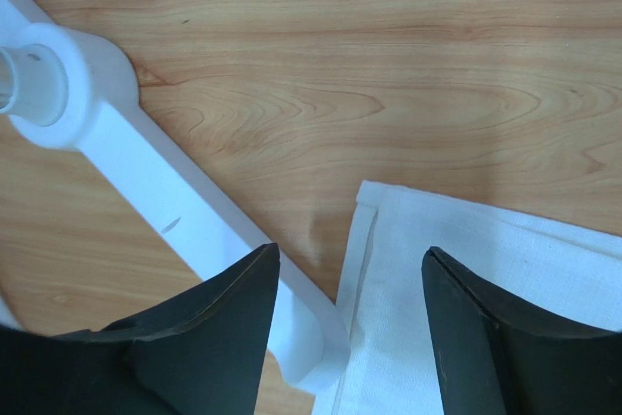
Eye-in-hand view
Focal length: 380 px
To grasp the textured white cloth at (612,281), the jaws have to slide right.
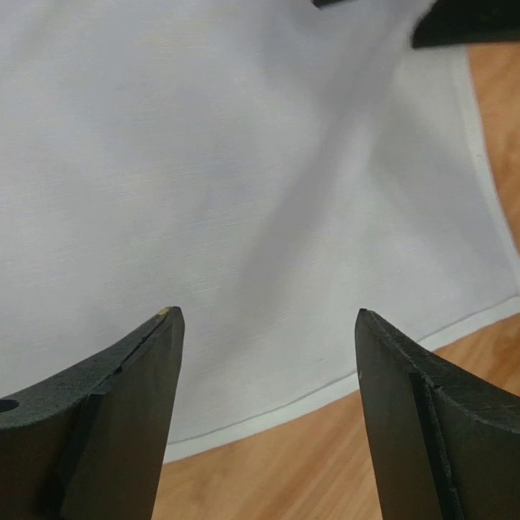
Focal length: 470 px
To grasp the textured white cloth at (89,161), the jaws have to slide left.
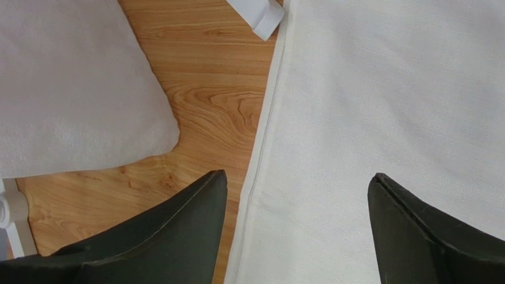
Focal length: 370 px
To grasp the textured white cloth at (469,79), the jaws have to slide right.
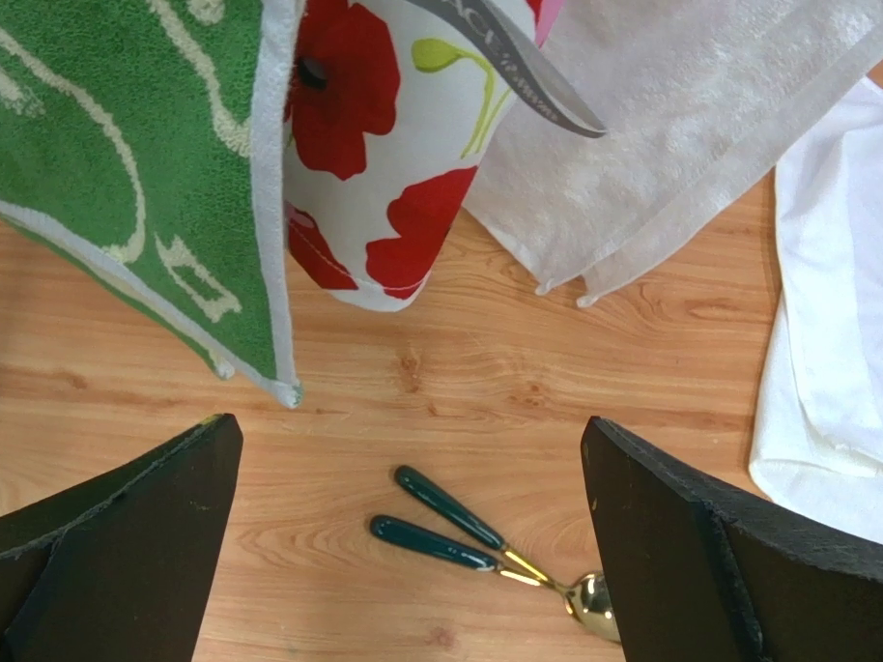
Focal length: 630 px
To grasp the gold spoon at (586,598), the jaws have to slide right.
